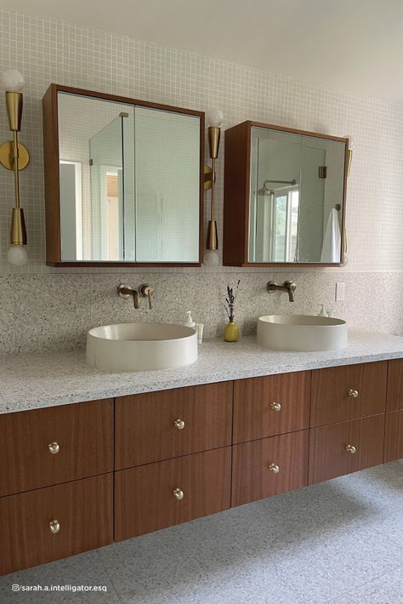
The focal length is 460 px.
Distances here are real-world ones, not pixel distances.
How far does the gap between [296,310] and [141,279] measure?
938mm

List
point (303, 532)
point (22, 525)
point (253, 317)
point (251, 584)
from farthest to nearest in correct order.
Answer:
point (253, 317) → point (303, 532) → point (251, 584) → point (22, 525)

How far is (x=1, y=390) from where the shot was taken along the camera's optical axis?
1.42 metres

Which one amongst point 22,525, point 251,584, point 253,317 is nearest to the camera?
point 22,525

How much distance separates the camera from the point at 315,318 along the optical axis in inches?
93.5

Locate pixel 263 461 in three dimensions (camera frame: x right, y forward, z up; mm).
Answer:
(248, 1823, -634)

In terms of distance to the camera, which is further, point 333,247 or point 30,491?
point 333,247

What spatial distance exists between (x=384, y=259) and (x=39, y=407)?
2.32 metres

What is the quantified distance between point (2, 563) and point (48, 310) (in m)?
0.94

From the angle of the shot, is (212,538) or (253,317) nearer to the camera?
(212,538)

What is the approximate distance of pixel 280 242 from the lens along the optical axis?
2.34 meters

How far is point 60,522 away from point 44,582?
1.45 ft

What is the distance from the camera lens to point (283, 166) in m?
2.30

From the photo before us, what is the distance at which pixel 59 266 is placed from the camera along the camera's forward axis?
6.06 ft

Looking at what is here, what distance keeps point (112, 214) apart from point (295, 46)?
114 cm

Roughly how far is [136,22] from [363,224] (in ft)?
5.49

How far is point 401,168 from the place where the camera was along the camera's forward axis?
290 cm

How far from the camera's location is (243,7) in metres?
1.77

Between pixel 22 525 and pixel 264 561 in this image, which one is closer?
pixel 22 525

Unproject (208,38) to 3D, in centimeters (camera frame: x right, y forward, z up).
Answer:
(3, 203, 116)

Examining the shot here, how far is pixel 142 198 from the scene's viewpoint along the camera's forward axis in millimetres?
2004

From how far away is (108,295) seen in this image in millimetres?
2068

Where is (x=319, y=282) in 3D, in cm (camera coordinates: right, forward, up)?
(68, 264, 11)
